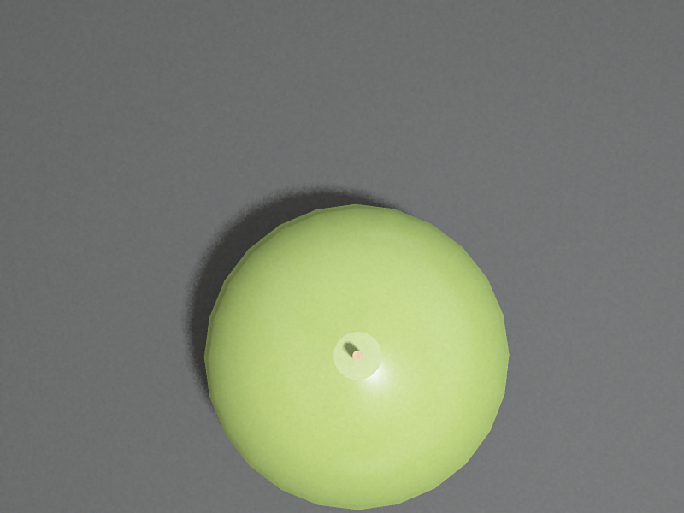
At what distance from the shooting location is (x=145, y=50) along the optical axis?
0.398 metres

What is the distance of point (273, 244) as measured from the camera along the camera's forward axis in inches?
13.36

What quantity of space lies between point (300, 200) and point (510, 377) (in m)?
0.080

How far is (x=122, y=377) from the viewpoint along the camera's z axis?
391 mm

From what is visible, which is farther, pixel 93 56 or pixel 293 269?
pixel 93 56

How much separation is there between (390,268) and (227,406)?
0.054m

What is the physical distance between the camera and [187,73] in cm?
39.7

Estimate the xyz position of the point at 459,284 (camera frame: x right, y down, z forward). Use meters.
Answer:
(0.029, 0.007, 0.332)

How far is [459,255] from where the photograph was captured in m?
0.341

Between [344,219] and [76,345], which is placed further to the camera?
[76,345]

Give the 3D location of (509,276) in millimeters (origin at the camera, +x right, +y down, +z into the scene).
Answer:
(49, 6, 393)

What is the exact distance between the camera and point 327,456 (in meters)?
0.324

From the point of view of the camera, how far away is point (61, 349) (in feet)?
1.285

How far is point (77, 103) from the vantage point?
15.63 inches

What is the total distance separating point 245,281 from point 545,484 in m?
0.115

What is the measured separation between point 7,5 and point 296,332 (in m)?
0.149

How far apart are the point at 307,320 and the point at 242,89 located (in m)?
0.102

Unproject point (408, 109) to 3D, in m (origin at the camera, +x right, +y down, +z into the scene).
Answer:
(0.019, -0.043, 0.396)

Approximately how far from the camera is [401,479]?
33.0 cm

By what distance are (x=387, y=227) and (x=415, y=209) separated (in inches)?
2.36

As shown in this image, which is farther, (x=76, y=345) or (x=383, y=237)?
(x=76, y=345)
